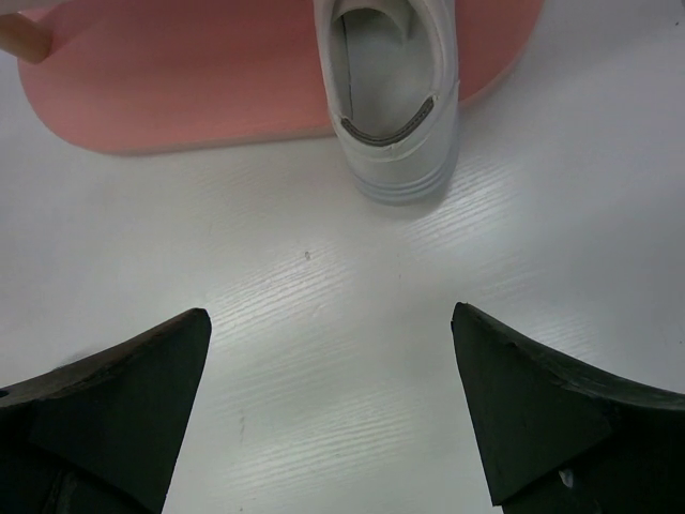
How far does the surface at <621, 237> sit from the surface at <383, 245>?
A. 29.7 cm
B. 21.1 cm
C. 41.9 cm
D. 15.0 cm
D.
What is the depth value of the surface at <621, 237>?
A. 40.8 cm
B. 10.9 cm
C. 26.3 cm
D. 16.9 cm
C.
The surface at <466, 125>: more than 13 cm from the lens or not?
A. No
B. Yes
B.
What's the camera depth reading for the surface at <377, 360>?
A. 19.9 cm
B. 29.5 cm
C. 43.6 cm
B.
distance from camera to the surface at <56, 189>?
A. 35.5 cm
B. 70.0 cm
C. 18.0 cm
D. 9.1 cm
A.
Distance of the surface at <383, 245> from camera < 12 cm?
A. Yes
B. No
B.
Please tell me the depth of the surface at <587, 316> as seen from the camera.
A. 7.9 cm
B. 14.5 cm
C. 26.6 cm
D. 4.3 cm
C.
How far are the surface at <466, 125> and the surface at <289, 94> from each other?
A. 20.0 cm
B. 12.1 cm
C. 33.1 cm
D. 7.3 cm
B.
